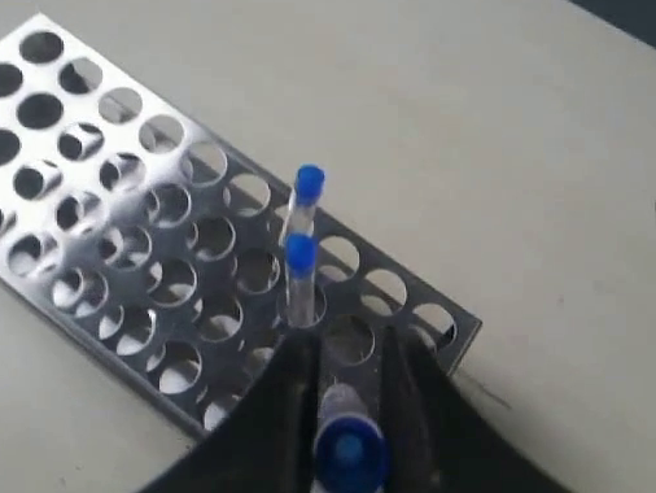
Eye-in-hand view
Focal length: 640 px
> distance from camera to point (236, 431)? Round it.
8 cm
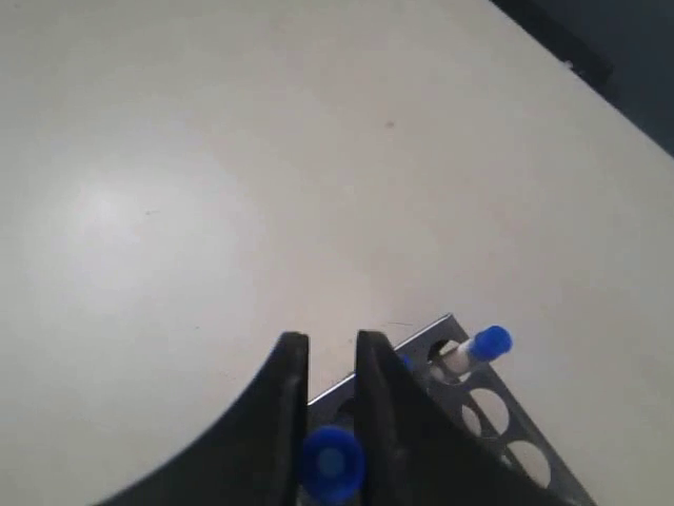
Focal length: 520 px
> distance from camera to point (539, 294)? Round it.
37 cm
